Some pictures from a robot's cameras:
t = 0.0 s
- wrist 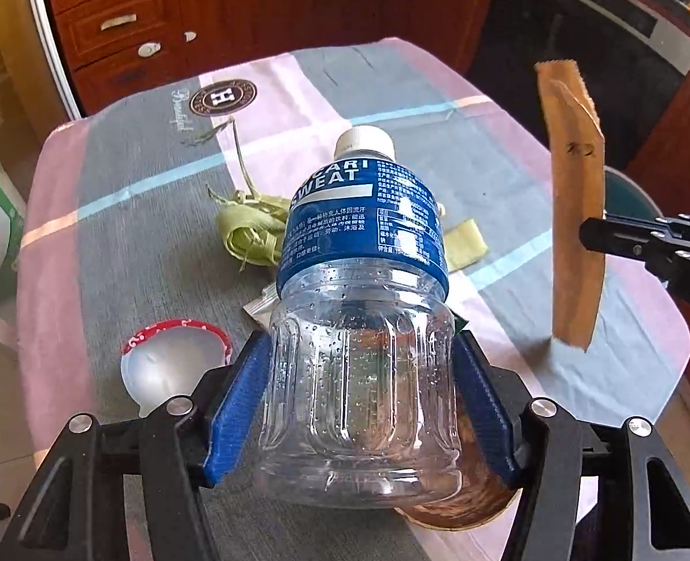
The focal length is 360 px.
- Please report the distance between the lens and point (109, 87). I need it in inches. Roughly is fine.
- Roughly 35 inches
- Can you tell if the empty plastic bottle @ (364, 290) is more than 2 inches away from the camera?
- Yes
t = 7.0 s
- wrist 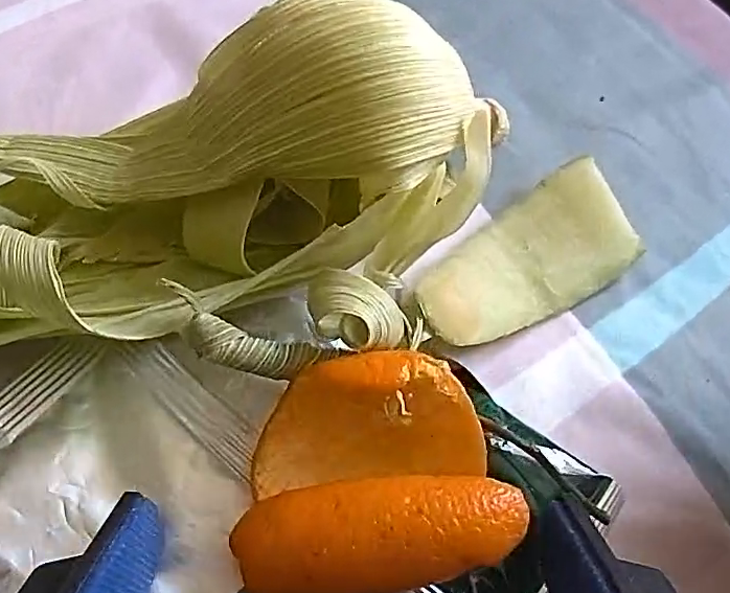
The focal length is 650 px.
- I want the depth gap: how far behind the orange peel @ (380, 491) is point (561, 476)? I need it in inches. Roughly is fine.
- Roughly 1 inch
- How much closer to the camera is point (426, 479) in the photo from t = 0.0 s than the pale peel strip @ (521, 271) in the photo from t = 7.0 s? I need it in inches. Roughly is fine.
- 3 inches
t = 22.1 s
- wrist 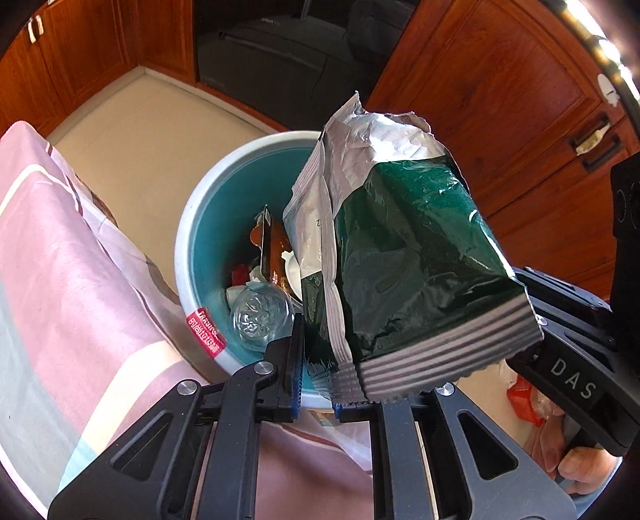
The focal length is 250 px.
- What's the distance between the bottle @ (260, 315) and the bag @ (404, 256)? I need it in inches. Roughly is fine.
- Roughly 7 inches
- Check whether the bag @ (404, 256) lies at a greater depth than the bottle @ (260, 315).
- No
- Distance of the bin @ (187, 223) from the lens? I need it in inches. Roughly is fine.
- Roughly 6 inches
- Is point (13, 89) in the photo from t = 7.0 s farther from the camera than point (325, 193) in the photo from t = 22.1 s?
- Yes
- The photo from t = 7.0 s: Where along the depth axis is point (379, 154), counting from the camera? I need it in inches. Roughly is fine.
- Roughly 5 inches
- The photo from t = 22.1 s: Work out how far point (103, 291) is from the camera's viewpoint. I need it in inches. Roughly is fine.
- Roughly 4 inches
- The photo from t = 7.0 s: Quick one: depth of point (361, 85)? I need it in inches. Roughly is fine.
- Roughly 4 inches
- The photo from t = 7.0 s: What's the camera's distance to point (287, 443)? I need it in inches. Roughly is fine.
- Roughly 4 inches
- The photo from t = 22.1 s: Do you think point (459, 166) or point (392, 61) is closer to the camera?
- Point (392, 61)
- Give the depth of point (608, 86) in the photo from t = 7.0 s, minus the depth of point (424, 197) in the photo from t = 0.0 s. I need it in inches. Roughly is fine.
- 3 inches
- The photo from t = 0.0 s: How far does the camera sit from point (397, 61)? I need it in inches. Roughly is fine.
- Roughly 17 inches
